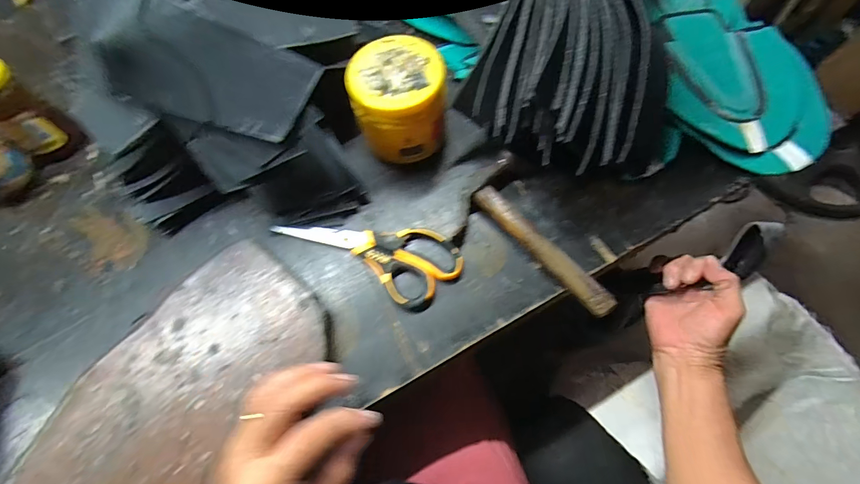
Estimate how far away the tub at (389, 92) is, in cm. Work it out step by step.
Endpoints: (397, 34), (397, 165)
Physical size ~ 13.8 cm
Size in pixels = 165 - 34 = 131 px
Focal length ~ 370 px
Distance = focal length * physical size / size in pixels = 370 * 13.8 / 131 = 39.0 cm
